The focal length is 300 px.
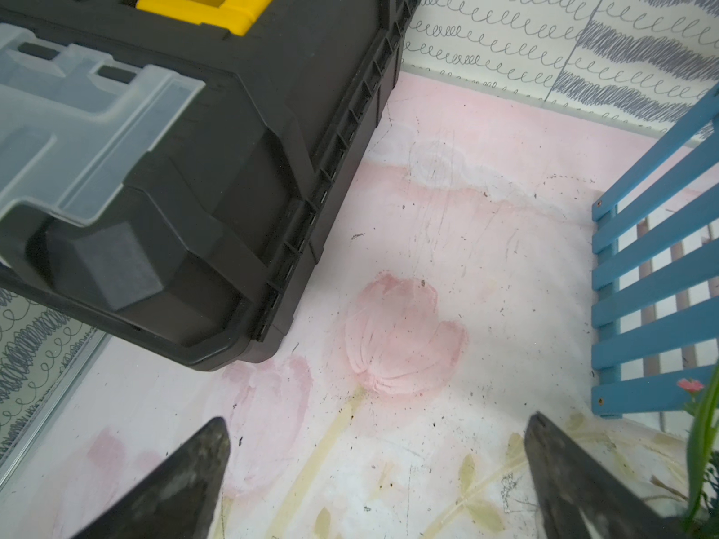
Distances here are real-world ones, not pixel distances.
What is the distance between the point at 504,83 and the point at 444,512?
480 mm

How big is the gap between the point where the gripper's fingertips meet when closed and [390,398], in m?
0.172

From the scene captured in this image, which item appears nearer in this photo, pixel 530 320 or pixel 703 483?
pixel 703 483

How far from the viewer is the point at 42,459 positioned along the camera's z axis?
0.834ft

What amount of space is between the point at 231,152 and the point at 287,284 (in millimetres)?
79

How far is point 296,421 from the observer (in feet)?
0.836

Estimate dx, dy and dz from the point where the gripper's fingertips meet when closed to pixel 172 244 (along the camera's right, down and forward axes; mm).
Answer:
(-81, -58, 31)

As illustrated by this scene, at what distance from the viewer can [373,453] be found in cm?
24.4

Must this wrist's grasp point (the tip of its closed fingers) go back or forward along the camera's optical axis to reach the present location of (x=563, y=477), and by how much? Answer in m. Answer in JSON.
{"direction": "back", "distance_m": 0.019}

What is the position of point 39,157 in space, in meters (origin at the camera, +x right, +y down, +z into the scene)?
(-0.130, -0.043, 0.130)

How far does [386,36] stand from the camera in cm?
26.4

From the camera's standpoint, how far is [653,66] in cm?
32.8

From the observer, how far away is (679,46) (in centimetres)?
30.5

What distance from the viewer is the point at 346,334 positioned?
280 millimetres

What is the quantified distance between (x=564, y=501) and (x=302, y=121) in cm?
20.2

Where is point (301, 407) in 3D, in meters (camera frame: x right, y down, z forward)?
(-0.048, 0.108, 0.259)

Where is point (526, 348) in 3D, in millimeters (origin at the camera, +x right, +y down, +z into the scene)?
(153, 68, 268)

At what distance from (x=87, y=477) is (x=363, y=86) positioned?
14.14 inches

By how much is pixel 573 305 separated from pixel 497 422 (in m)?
0.131

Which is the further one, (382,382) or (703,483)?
(382,382)

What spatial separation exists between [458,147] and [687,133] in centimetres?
20.1

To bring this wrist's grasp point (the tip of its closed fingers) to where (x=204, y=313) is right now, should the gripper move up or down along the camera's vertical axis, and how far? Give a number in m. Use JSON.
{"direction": "up", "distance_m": 0.028}

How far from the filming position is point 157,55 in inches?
6.08

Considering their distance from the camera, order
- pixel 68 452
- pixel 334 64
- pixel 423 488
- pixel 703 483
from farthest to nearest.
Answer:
pixel 68 452 > pixel 423 488 > pixel 334 64 > pixel 703 483

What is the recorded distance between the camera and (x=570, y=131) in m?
0.365

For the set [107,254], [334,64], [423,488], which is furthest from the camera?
[423,488]

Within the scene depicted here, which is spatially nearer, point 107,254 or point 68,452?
point 107,254
